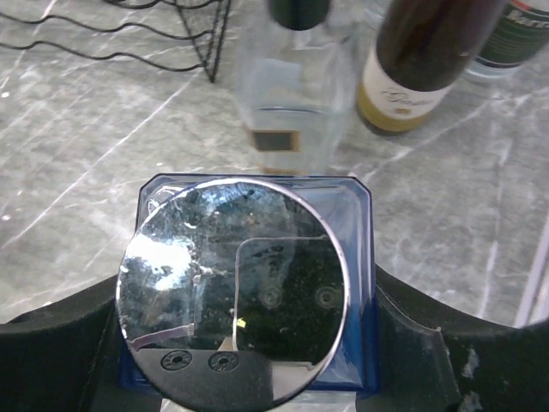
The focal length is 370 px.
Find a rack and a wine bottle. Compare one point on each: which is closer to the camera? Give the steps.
Rack: at (203, 42), depth ≈ 42.0 cm
Wine bottle: at (433, 30), depth ≈ 23.8 cm
Depths: 23.8 < 42.0
Closer to the camera: wine bottle
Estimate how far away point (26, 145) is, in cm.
40.6
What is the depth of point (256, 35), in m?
0.190
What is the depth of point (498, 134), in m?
0.387
